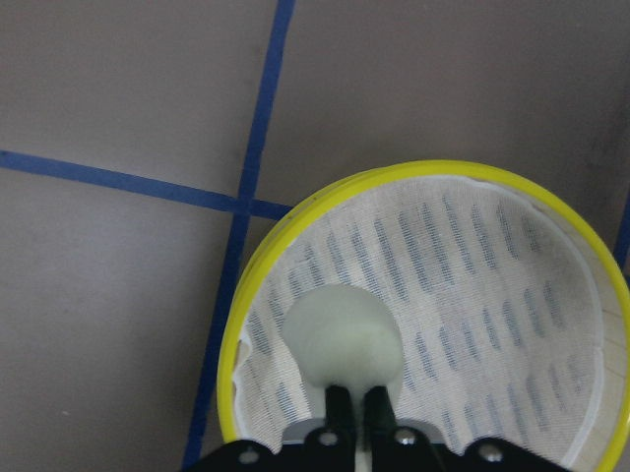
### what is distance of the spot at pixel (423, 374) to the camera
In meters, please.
I'd estimate 0.272 m.

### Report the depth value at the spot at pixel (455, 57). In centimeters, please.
The camera is 27.6 cm from the spot at pixel (455, 57).

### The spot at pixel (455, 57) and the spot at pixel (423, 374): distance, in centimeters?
My estimate is 19.2 cm.

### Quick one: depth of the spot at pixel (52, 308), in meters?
Close to 0.273 m.

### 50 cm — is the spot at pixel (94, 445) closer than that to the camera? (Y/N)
Y

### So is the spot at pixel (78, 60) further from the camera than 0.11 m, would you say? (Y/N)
Y

